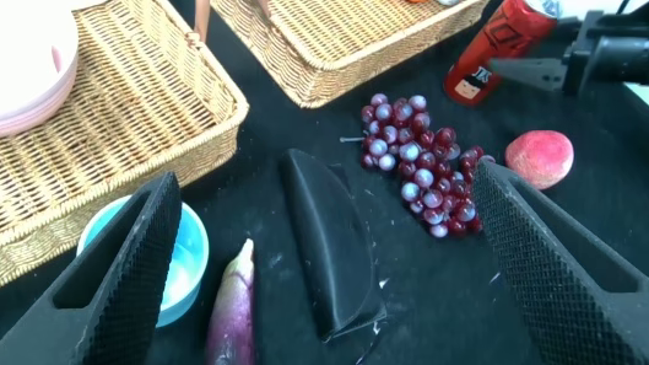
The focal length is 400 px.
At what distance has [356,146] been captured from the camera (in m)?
0.457

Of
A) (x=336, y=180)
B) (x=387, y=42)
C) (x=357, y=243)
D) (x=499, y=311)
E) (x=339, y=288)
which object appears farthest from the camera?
(x=387, y=42)

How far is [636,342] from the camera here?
0.071 m

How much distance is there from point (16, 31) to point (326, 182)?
0.983 ft

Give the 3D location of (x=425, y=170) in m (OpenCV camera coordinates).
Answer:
(0.101, -0.012, 0.410)

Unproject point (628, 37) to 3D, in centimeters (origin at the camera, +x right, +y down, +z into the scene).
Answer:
(29.3, -14.0, 40.8)

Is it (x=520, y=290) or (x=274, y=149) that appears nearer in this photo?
(x=520, y=290)

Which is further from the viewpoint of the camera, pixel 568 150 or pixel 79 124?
pixel 568 150

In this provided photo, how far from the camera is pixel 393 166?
434 millimetres

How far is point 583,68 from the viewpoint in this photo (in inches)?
16.39

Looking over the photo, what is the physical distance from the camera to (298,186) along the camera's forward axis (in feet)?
1.227

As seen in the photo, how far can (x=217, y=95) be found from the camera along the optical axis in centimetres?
37.4

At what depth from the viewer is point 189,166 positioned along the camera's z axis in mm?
340

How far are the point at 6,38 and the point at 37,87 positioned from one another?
47 mm

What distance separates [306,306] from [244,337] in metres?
0.076

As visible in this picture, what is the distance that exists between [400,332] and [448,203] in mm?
135

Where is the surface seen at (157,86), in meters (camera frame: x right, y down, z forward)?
(-0.173, -0.099, 0.400)

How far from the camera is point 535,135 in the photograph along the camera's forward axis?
485mm

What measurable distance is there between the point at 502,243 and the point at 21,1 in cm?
39.4

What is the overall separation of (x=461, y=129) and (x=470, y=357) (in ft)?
0.904

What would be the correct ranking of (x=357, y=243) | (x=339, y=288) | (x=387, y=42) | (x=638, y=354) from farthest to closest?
(x=387, y=42) > (x=357, y=243) > (x=339, y=288) > (x=638, y=354)

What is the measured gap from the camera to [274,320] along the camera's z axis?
338 mm

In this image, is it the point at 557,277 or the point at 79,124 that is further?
the point at 79,124
